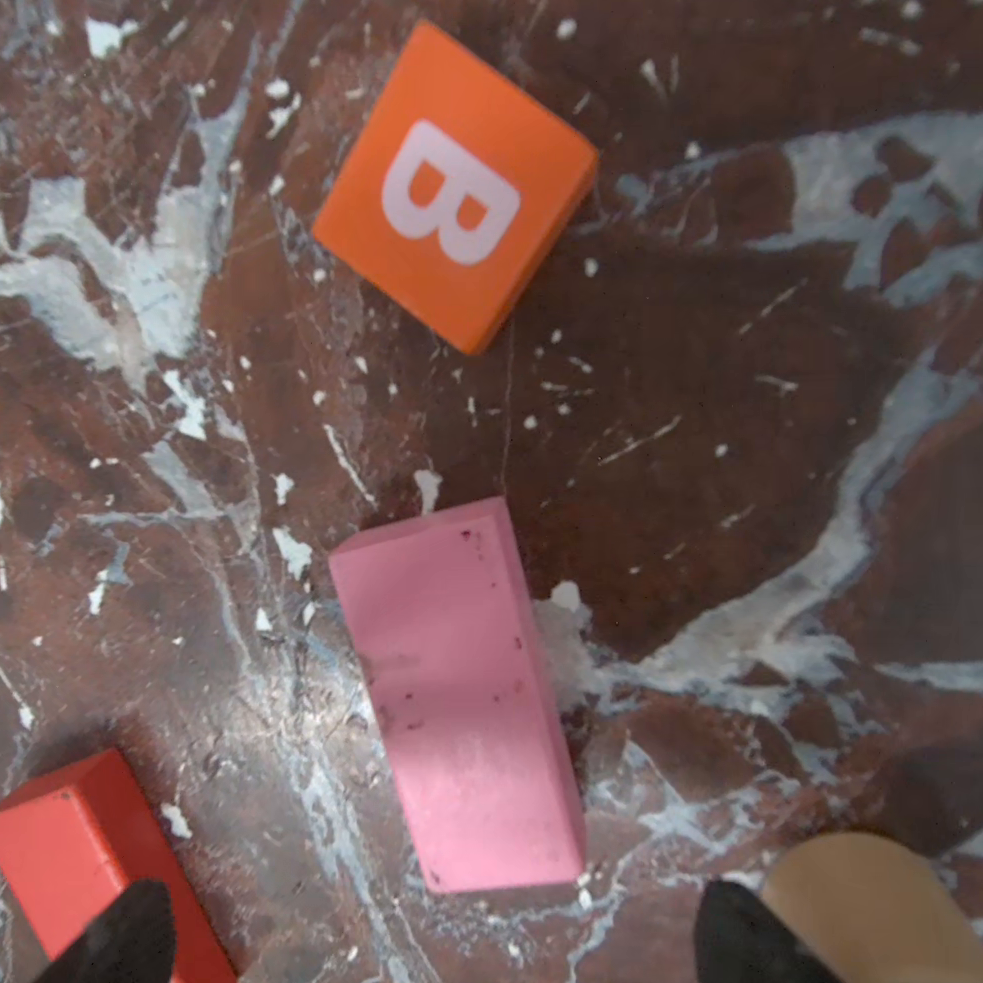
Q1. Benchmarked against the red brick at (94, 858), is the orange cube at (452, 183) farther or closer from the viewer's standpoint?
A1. Closer.

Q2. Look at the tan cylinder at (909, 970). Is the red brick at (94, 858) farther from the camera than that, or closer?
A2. Farther.

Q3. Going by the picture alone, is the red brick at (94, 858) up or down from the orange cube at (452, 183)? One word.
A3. Down.

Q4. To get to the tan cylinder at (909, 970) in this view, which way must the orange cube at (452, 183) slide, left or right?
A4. Right.

